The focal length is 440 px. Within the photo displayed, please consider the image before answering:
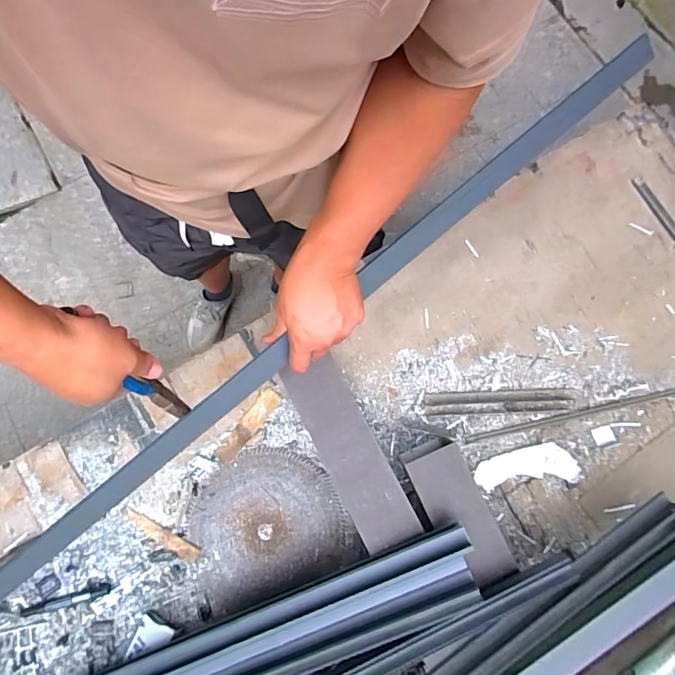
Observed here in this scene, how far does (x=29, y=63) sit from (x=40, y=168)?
4.963 ft

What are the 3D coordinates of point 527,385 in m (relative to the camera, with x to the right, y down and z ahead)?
(0.309, 0.075, 0.765)

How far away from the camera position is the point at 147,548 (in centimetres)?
69.1

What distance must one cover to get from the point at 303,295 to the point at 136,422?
0.39m

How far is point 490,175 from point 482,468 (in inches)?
17.78

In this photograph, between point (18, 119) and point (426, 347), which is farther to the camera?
point (18, 119)

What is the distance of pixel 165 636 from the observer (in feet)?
2.21

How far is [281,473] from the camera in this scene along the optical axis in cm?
71.7

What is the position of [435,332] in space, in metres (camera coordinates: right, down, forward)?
(0.160, -0.012, 0.755)

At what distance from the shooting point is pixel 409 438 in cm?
74.0

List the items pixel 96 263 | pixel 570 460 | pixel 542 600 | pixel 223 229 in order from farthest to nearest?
pixel 96 263 > pixel 570 460 > pixel 542 600 > pixel 223 229

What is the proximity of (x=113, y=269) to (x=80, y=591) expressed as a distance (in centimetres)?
104.0

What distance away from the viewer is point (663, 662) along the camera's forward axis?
2.123ft

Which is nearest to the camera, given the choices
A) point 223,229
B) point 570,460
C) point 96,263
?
point 223,229

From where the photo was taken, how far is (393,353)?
0.75m

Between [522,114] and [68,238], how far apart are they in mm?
1662

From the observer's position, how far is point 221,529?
2.296 ft

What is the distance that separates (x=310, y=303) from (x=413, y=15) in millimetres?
302

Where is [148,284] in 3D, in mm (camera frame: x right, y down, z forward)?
(-635, -179, 1424)

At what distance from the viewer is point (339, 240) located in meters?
0.45

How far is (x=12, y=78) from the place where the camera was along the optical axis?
0.876ft

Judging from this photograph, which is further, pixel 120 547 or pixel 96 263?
pixel 96 263
